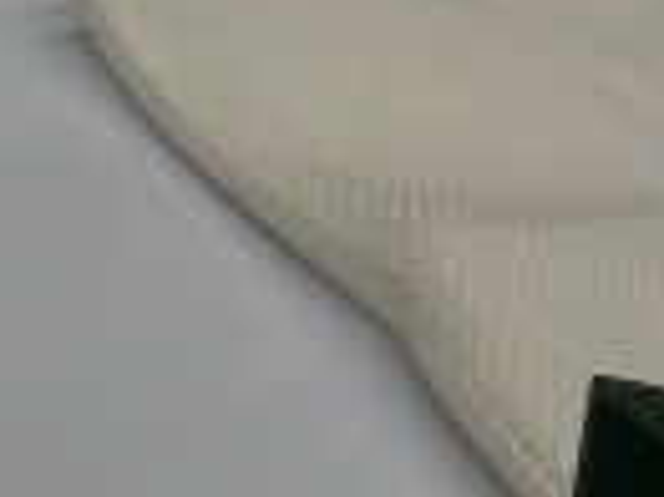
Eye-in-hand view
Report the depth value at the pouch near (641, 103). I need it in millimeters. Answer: 360 millimeters
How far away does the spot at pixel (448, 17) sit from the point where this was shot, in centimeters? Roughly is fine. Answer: 37 centimeters
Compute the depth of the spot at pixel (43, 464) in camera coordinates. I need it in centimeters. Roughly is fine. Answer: 20 centimeters
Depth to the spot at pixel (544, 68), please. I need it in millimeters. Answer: 363 millimeters
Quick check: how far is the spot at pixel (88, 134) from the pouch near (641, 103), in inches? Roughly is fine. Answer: 7 inches
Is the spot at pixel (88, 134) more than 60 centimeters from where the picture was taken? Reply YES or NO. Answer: NO
